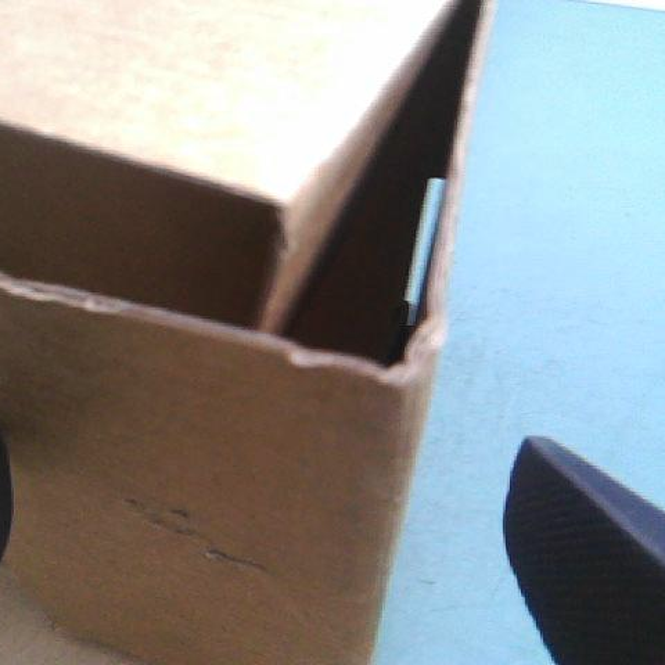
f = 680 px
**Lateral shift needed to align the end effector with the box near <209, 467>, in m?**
Taken left-right from the claw, the box near <209, 467> is located 0.008 meters to the left.

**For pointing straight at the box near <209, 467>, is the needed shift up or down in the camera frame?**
To be aimed dead at the box near <209, 467>, I should move in my camera view up.

